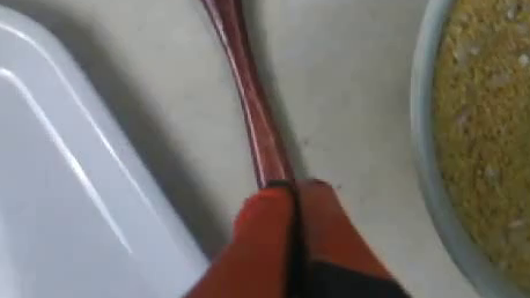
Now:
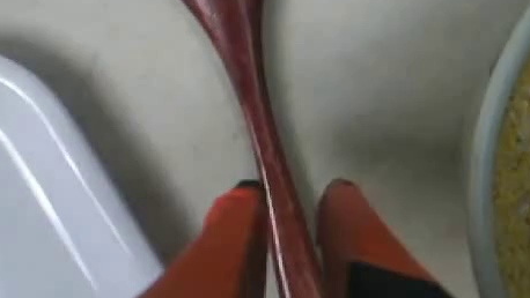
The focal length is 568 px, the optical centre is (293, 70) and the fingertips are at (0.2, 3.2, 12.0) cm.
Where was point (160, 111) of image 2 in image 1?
[155, 58]
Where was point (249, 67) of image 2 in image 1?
[230, 16]
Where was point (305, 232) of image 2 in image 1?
[285, 160]
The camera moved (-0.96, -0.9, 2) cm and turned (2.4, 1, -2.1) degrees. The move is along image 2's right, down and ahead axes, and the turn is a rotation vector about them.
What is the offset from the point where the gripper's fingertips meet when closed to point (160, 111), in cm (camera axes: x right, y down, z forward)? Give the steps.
Match in image 1: (155, 58)
Lens distortion: small
With the camera's turn undone = (155, 58) rotated by (-2.4, -1, 2.1) degrees = (145, 77)
Shift in y = 77 - 111 = -34 px
Pixels from centre = 77 - 70 = 7 px
Depth = (focal length × move down - pixels from centre × move ahead) / shift = (568 × (-0.9) - 7 × 2) / (-34) = (-511.2 - 14) / (-34) = -525.2 / (-34) = 15.4 cm
Right of the camera = (x - centre x) × depth / focal length = (160 - 293) × 15.4 / 568 = -3.6 cm
Down from the camera = (y - centre y) × depth / focal length = (111 - 70) × 15.4 / 568 = 1.1 cm
From the fingertips = (right, down, depth) - fingertips = (-3.6, 1.1, 15.4) - (0.2, 3.2, 12.0) = (-3.8, -2.1, 3.4) cm
Between the fingers? no
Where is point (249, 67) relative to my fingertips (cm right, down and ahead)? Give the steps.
Match in image 1: (230, 16)
Lens distortion: small
With the camera's turn undone = (230, 16) rotated by (-2.4, -1, 2.1) degrees = (222, 37)
Shift in y = 37 - 67 = -30 px
Pixels from centre = 37 - 70 = -33 px
Depth = (focal length × move down - pixels from centre × move ahead) / shift = (568 × (-0.9) - (-33) × 2) / (-30) = (-511.2 - (-66)) / (-30) = -445.2 / (-30) = 14.8 cm
Right of the camera = (x - centre x) × depth / focal length = (249 - 293) × 14.8 / 568 = -1.1 cm
Down from the camera = (y - centre y) × depth / focal length = (67 - 70) × 14.8 / 568 = -0.1 cm
From the fingertips = (right, down, depth) - fingertips = (-1.1, -0.1, 14.8) - (0.2, 3.2, 12.0) = (-1.3, -3.3, 2.8) cm
Between the fingers? no
